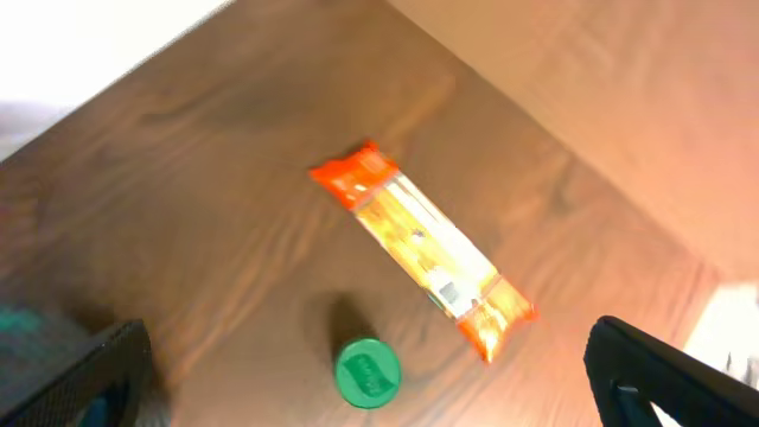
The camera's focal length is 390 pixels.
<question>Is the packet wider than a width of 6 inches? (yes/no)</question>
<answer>no</answer>
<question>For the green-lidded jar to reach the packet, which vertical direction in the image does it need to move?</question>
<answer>up</answer>
